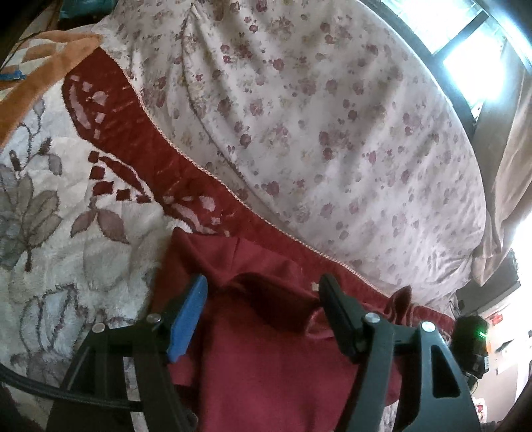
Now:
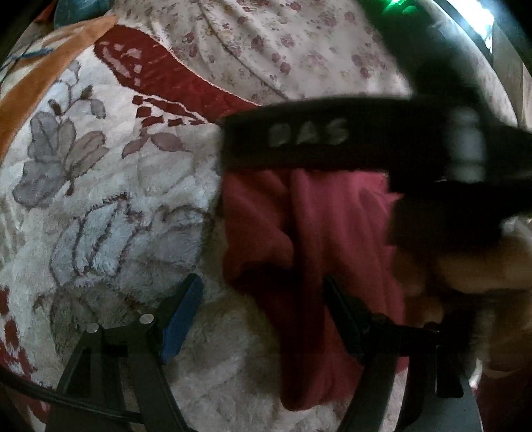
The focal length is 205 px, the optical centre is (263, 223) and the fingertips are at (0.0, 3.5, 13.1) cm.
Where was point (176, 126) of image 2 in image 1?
[123, 201]
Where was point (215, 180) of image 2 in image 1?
[144, 293]
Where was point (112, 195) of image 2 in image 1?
[62, 283]
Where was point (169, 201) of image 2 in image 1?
[107, 308]
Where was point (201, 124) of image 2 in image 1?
[147, 202]
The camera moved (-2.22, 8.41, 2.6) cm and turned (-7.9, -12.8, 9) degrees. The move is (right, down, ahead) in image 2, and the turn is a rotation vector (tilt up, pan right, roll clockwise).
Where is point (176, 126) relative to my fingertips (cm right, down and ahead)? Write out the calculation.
Same point in image 1: (123, 201)
Lens distortion: too large to triangulate
Depth ~ 21.5 cm
Right of the camera ~ -10.6 cm
Down from the camera ~ -11.8 cm
Offset = (right, down, depth) - fingertips = (-10.6, -11.8, 21.5) - (0.0, 3.5, 13.1) = (-10.6, -15.3, 8.4) cm
If I closed now, would that point be between the fingertips? no
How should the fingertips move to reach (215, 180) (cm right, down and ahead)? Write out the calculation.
Same point in image 1: (144, 293)
Lens distortion: too large to triangulate
Depth ~ 15.2 cm
Right of the camera = (x - centre x) * depth / focal length = (215 - 263) * 15.2 / 205 = -3.6 cm
Down from the camera = (y - centre y) * depth / focal length = (180 - 223) * 15.2 / 205 = -3.2 cm
Offset = (right, down, depth) - fingertips = (-3.6, -3.2, 15.2) - (0.0, 3.5, 13.1) = (-3.6, -6.7, 2.1) cm
If I closed now, would that point be between the fingertips? no
